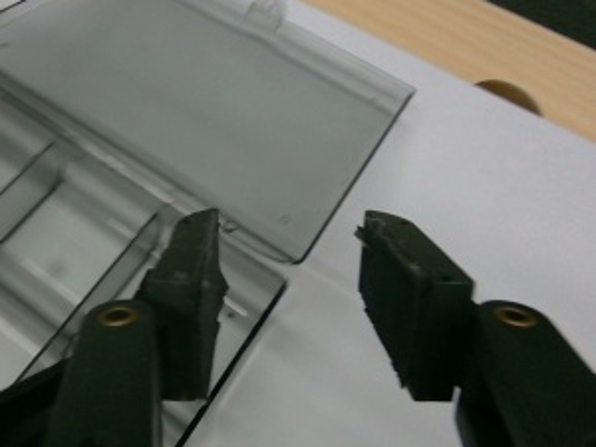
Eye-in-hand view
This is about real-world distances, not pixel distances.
The direct distance between the spot at x=241, y=62 and the spot at x=124, y=191 works out to 0.10 metres.
The straight-line distance between the spot at x=402, y=128 and the spot at x=320, y=177 is 0.05 metres.
The distance from the spot at x=304, y=400 to the spot at x=577, y=342 is 0.13 metres.
Of the spot at x=241, y=62 and the spot at x=577, y=342, the one sitting further away is the spot at x=241, y=62.
The distance from the camera to the spot at x=402, y=128 is 0.24 metres.
The camera sees the spot at x=304, y=400 at a depth of 0.18 metres.
In camera coordinates, the spot at x=60, y=334 has a depth of 0.17 metres.
